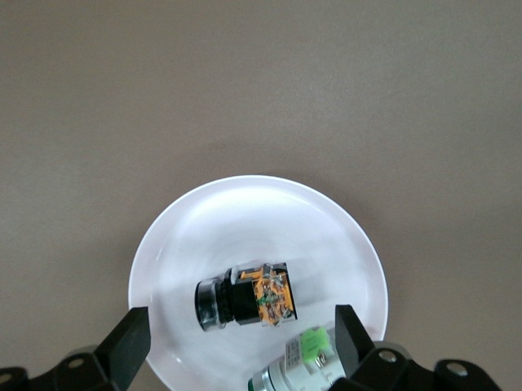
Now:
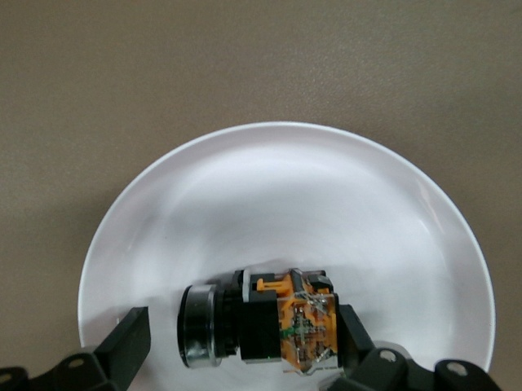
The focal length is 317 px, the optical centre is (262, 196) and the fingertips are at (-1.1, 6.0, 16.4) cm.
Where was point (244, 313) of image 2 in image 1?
[233, 292]
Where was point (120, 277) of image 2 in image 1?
[153, 277]
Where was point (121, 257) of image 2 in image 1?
[153, 264]
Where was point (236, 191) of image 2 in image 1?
[223, 218]
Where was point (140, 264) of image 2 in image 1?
[166, 267]
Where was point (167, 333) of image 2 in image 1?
[189, 310]
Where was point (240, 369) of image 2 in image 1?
[237, 328]
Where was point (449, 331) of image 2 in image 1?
[365, 292]
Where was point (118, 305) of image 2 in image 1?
[154, 294]
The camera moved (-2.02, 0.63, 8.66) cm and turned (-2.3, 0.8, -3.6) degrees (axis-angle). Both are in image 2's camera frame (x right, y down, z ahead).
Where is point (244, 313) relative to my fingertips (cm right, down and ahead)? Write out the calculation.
In image 1: (233, 292)
Lens distortion: small
Without the rotation = (233, 292) rotated by (2.3, -0.8, 3.6) degrees = (223, 276)
Parallax in y = 276 - 313 = -37 px
Pixels from centre = 276 - 196 = 80 px
Depth = (focal length * move down - pixels from centre * move ahead) / parallax = (317 * 0.63 - 80 * 8.66) / (-37) = (199.71 - 692.8) / (-37) = -493.09 / (-37) = 13.3 cm
Right of the camera = (x - centre x) * depth / focal length = (244 - 262) * 13.3 / 317 = -0.8 cm
Down from the camera = (y - centre y) * depth / focal length = (313 - 196) * 13.3 / 317 = 4.9 cm
From the fingertips = (right, down, depth) - fingertips = (-0.8, 4.9, 13.3) - (-1.1, 6.0, 16.4) = (0.3, -1.1, -3.1) cm
Would closing now pinch that exact spot? maybe
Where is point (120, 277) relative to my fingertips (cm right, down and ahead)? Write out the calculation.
In image 1: (153, 277)
Lens distortion: small
Without the rotation = (153, 277) rotated by (2.3, -0.8, 3.6) degrees = (145, 257)
Parallax in x = 145 - 120 = 25 px
Pixels from centre = 145 - 262 = -117 px
Depth = (focal length * move right - pixels from centre * move ahead) / parallax = (317 * (-2.02) - (-117) * 8.66) / 25 = (-640.34 - (-1013.22)) / 25 = 372.88 / 25 = 14.9 cm
Right of the camera = (x - centre x) * depth / focal length = (120 - 262) * 14.9 / 317 = -6.7 cm
Down from the camera = (y - centre y) * depth / focal length = (277 - 196) * 14.9 / 317 = 3.8 cm
From the fingertips = (right, down, depth) - fingertips = (-6.7, 3.8, 14.9) - (-1.1, 6.0, 16.4) = (-5.6, -2.2, -1.5) cm
Would closing now pinch that exact spot? no
